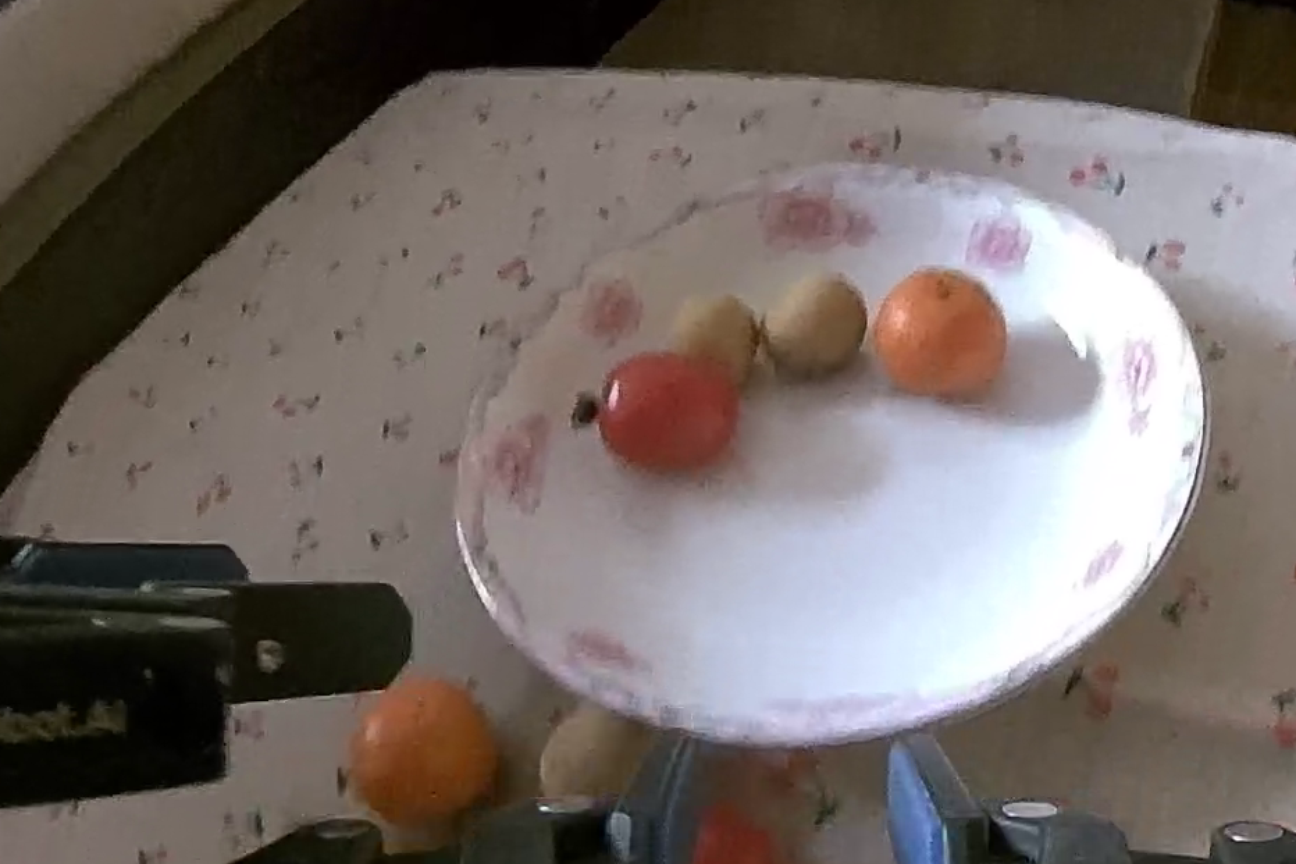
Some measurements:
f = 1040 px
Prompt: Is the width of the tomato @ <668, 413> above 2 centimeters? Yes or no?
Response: Yes.

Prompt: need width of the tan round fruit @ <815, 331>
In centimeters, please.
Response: Around 3.0 centimeters, I'd say.

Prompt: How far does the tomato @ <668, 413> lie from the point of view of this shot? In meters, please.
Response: I'd estimate 0.261 meters.

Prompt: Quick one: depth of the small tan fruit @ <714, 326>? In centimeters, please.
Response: The camera is 27.8 centimeters from the small tan fruit @ <714, 326>.

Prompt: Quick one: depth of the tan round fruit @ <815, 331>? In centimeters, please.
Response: 27.6 centimeters, roughly.

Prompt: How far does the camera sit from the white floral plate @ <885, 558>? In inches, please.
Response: Its depth is about 9.9 inches.

